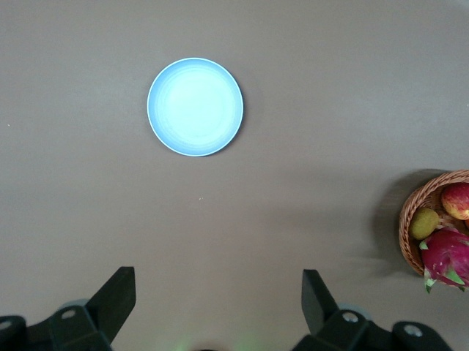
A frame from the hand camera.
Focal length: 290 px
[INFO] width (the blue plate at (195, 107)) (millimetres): 200
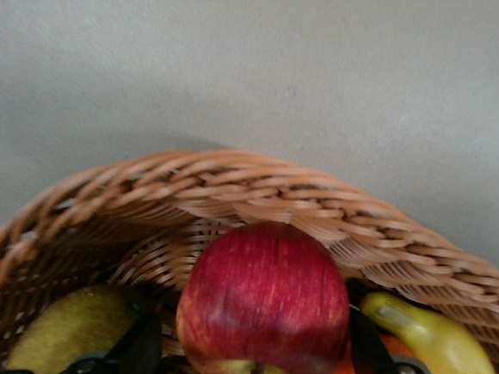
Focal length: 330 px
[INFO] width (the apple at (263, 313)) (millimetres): 64
